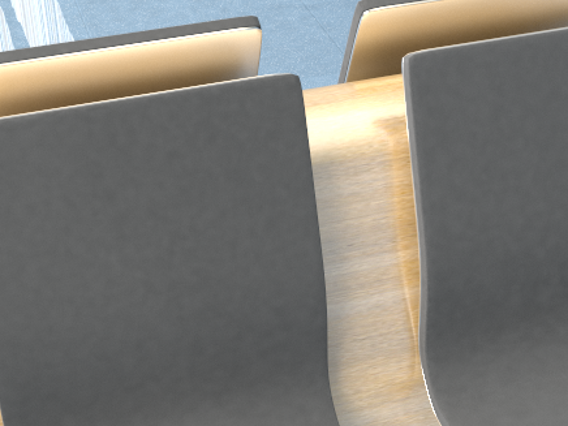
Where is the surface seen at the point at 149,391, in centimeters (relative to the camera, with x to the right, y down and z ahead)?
(-20, 26, 169)

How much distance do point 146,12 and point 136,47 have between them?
2.22 meters

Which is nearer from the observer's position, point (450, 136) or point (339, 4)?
point (450, 136)

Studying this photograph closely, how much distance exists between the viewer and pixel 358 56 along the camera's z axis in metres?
1.91

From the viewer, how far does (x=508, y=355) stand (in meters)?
1.86

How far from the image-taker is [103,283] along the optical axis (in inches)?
63.3

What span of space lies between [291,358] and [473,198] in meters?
0.37

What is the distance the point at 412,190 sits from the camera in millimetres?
1788

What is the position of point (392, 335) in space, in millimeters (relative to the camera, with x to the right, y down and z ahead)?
(172, 194, 1836)

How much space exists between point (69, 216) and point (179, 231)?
0.15 m

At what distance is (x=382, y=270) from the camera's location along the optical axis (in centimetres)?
180

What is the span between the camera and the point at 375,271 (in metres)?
1.80

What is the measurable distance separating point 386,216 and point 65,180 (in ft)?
1.66

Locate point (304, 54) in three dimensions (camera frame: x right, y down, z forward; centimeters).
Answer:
(6, -50, 363)

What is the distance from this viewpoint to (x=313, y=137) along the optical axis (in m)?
1.74

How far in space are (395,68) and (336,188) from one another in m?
0.32

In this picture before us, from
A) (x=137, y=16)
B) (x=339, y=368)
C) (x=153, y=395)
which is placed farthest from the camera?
(x=137, y=16)

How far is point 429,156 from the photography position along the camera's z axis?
5.61 ft

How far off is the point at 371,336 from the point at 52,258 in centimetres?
54

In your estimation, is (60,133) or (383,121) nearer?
(60,133)

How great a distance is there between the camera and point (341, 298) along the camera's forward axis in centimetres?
180

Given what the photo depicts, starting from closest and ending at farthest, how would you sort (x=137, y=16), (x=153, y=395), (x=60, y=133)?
(x=60, y=133) → (x=153, y=395) → (x=137, y=16)
